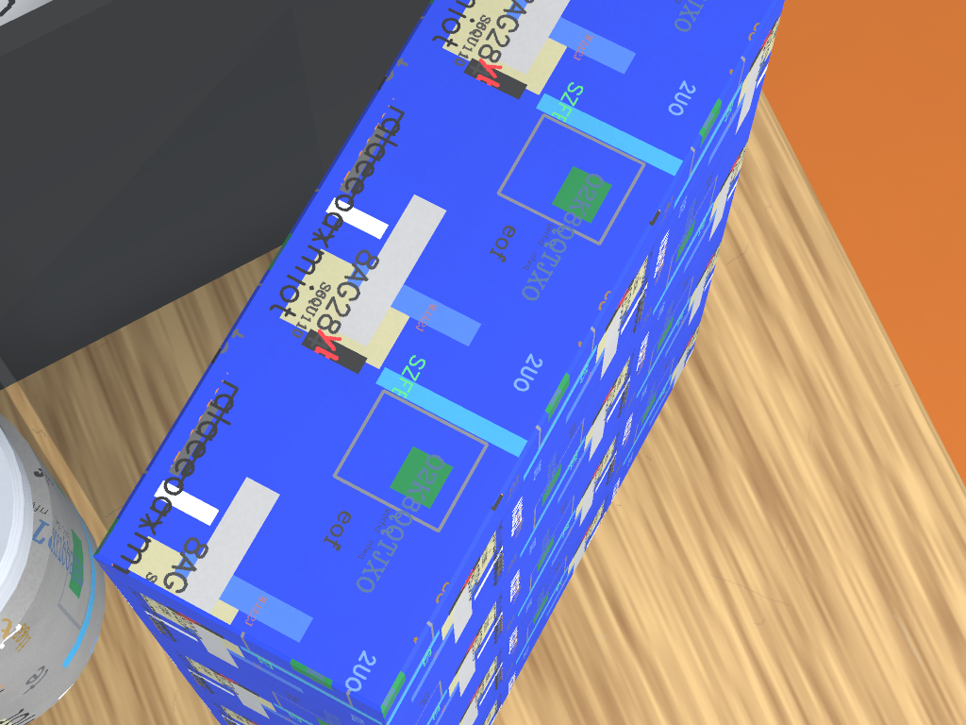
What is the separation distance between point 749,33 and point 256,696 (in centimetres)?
16.5

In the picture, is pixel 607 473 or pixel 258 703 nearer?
pixel 258 703

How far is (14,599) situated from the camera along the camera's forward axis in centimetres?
51.5

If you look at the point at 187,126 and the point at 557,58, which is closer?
the point at 557,58

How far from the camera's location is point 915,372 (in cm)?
126.2

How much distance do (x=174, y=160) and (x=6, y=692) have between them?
13.8cm

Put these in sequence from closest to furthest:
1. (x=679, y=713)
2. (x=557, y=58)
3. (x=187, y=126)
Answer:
(x=557, y=58)
(x=187, y=126)
(x=679, y=713)

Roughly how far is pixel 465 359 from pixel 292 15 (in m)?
0.154

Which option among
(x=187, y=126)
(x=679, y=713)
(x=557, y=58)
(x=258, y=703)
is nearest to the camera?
(x=557, y=58)

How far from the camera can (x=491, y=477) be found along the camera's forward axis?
38.2 cm

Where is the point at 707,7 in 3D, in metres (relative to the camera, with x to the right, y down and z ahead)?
(0.042, -0.066, 0.410)

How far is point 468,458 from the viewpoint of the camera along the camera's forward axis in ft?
1.257

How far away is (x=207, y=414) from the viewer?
0.386 metres

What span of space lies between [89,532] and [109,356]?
5.7cm

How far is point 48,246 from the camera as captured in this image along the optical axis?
0.555 meters

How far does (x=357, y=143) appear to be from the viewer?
1.318 feet

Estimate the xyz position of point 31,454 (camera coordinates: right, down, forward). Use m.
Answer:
(-0.108, 0.022, 0.529)

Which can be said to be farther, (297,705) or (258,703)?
(258,703)

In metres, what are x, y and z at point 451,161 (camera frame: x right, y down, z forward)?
(-0.006, -0.036, 0.400)

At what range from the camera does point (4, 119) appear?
0.487 meters

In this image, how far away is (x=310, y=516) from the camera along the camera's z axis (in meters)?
0.380

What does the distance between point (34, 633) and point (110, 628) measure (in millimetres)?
67

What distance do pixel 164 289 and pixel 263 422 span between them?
23.8 centimetres
